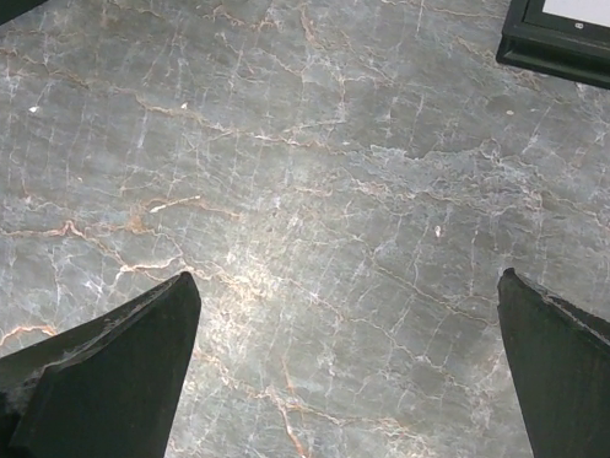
Tell me the distance from the camera to point 338,418. Reply in plain English.
The depth is 293 mm.
Tell me the distance from the camera to point 31,112. Reply in plain English.
The depth is 357 mm.
Tell me the distance from the camera to point 406,265. Reply in plain English.
The depth is 287 mm.
